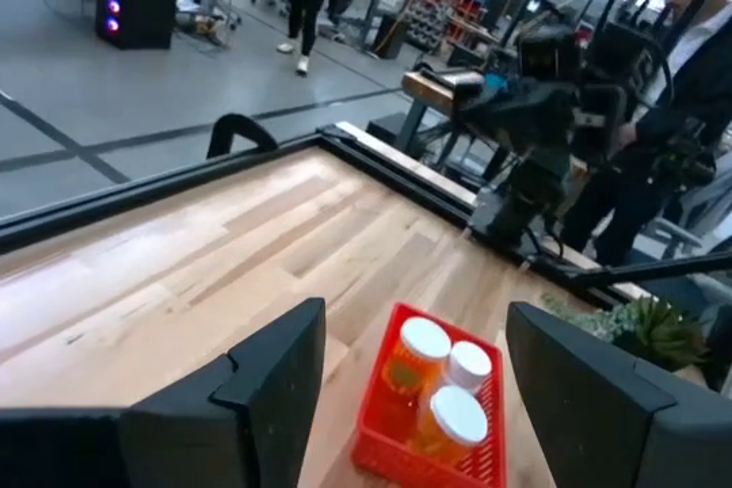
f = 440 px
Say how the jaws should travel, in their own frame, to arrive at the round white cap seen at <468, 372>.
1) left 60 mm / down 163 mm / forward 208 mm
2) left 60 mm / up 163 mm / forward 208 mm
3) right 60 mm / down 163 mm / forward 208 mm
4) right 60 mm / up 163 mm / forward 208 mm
3)

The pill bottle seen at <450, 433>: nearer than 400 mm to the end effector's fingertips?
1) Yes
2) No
1)

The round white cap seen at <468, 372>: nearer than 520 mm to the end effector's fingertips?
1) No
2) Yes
2)

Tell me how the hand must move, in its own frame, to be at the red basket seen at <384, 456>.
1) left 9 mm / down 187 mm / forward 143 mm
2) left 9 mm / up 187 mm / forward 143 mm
1)

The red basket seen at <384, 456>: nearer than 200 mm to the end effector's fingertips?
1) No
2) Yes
1)

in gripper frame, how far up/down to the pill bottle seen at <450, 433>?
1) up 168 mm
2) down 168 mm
2)

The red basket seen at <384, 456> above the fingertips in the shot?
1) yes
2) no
2)

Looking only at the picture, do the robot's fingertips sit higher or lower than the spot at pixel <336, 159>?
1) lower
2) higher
1)

